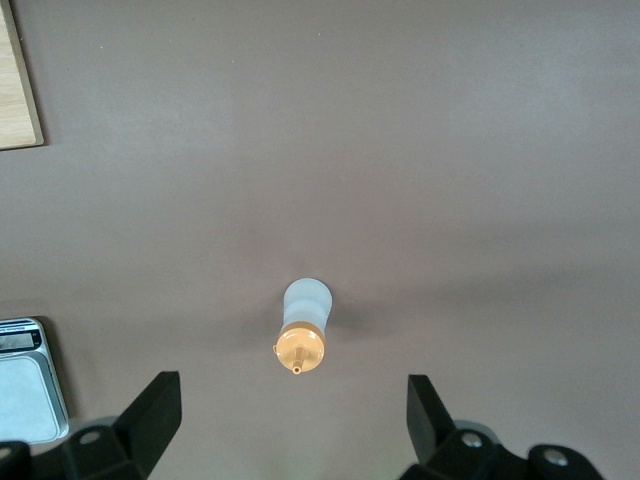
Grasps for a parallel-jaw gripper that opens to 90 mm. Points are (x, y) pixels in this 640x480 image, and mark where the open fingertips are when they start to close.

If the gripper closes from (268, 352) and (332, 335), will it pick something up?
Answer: Yes

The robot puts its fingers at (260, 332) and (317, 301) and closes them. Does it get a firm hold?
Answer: No

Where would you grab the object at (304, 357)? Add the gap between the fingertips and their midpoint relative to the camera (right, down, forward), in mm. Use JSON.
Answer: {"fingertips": [[265, 360], [335, 329]], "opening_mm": 86, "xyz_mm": [-25, 114, 428]}

